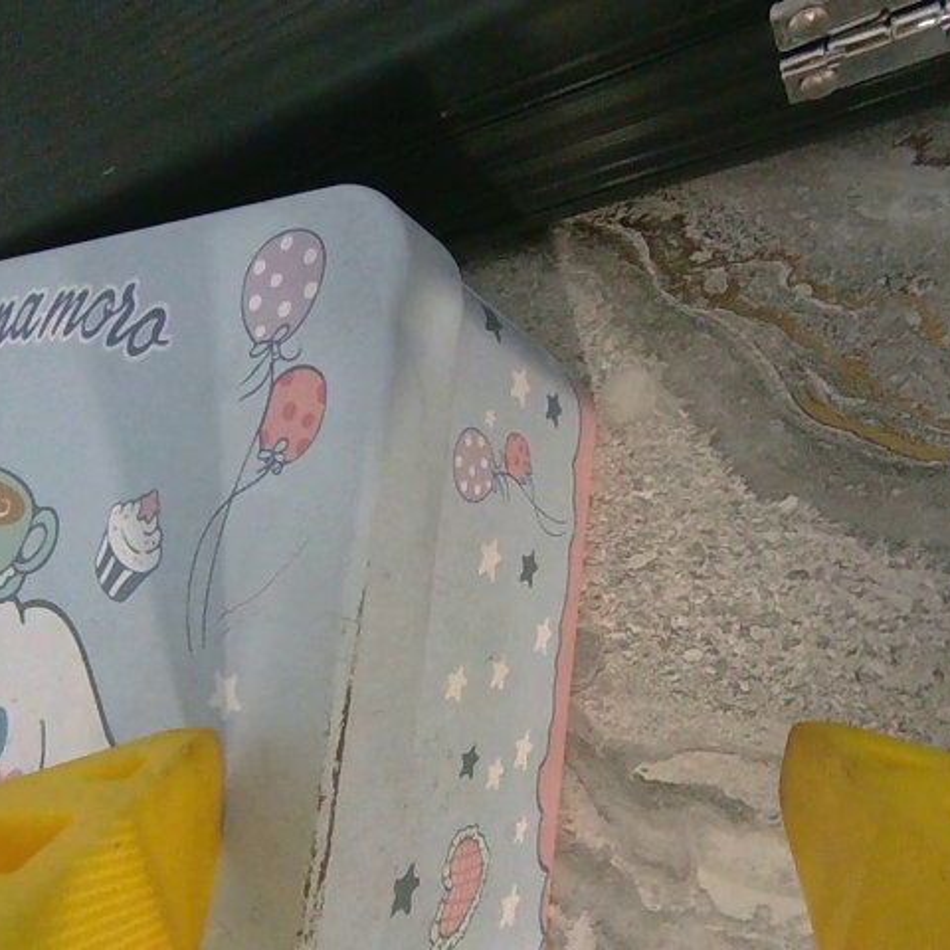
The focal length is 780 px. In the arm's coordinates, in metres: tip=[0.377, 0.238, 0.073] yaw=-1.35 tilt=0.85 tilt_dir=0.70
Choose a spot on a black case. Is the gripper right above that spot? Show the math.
Black case: at (78, 119)
Where the gripper would land: (659, 744)
Offset right in the image ≈ -0.094 m
Offset up in the image ≈ 0.129 m
Image right, in the arm's axes = (cos(yaw), sin(yaw)) = (cos(-1.35), sin(-1.35)) = (0.219, -0.976)
Image up, in the arm's axes = (-sin(yaw), cos(yaw)) = (0.976, 0.219)
Move = offset right · image right + offset up · image up = -0.094 · (0.219, -0.976) + 0.129 · (0.976, 0.219) = (0.105, 0.120) m
Goal = tip + move = (0.377, 0.238) + (0.105, 0.120) = (0.482, 0.358) m
Distance to move = √(0.105² + 0.120²) = 0.159 m
Lined up (within 0.02 m)? 0.159 ≥ 0.02, so no
